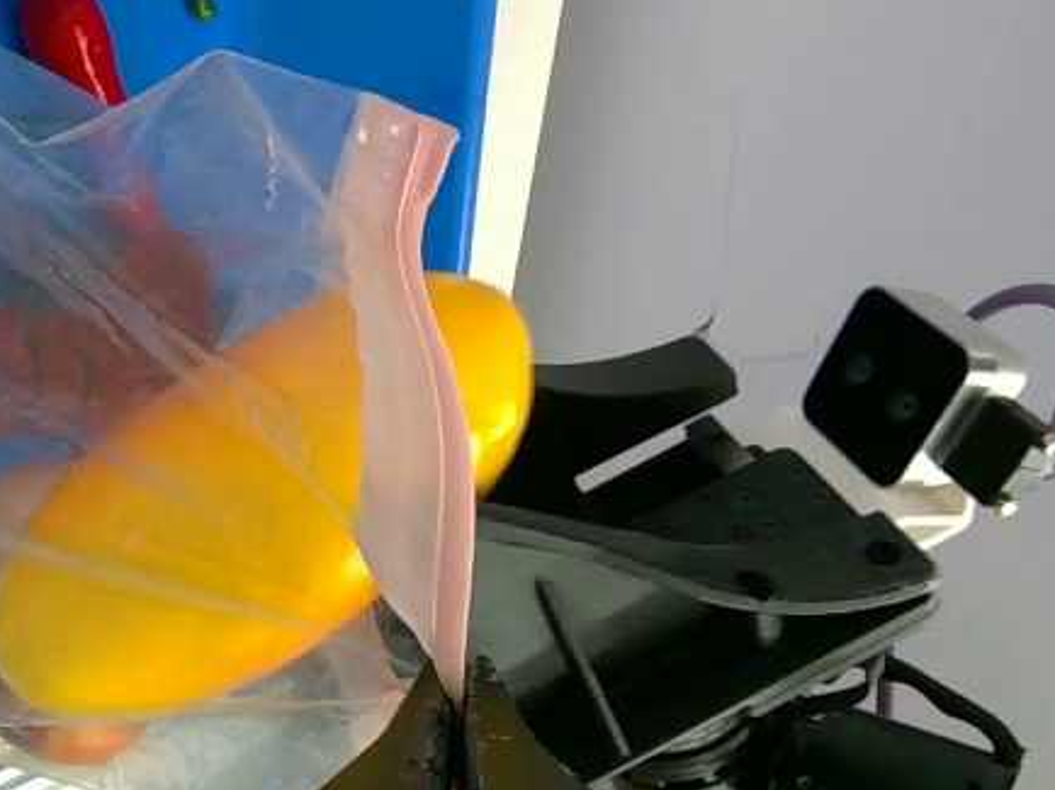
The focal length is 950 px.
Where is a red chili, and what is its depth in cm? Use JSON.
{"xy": [69, 32], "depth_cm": 36.4}
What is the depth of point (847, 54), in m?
0.748
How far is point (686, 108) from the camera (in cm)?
81.1
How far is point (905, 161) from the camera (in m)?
0.744
